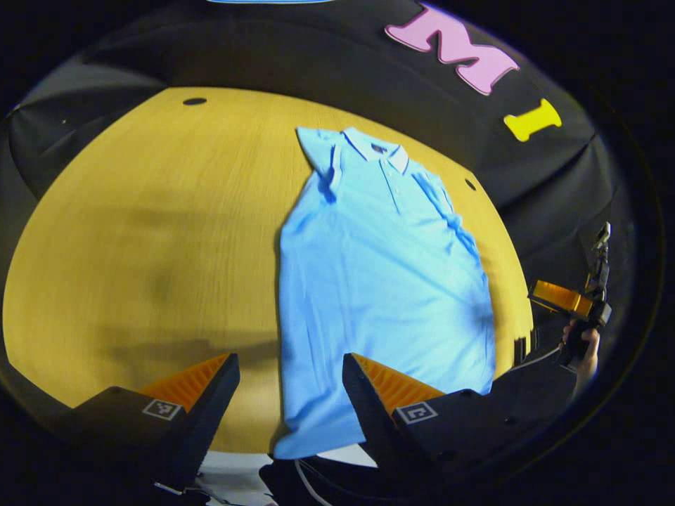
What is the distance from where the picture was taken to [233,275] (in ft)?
0.64

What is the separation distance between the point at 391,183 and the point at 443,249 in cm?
16.0

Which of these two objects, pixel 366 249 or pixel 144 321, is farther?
pixel 366 249

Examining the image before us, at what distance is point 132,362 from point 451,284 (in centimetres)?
41.5

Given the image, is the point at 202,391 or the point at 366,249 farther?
the point at 366,249

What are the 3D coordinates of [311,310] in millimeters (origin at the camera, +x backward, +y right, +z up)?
(-208, -23, -63)

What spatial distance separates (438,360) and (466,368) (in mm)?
80

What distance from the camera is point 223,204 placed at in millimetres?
228

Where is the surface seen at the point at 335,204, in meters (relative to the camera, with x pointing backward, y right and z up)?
(-0.294, -0.002, 0.073)

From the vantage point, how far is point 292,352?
181mm

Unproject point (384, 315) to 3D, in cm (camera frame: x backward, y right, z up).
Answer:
(-24.1, 5.5, -7.9)

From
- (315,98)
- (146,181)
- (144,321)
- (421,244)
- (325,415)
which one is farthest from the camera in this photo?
(315,98)

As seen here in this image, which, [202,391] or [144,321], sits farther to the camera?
[144,321]

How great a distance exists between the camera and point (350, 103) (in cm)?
47.7

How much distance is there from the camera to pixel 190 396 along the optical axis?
67 millimetres

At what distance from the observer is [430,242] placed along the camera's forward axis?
34.7cm

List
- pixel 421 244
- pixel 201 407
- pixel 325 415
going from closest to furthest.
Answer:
pixel 201 407 → pixel 325 415 → pixel 421 244

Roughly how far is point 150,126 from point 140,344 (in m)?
0.42

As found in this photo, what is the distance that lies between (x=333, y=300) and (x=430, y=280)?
15.8cm

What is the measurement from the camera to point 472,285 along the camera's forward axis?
0.35m

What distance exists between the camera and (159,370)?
12.2 centimetres

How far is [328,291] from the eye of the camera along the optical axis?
22.6cm

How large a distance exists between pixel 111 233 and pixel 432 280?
0.41 metres
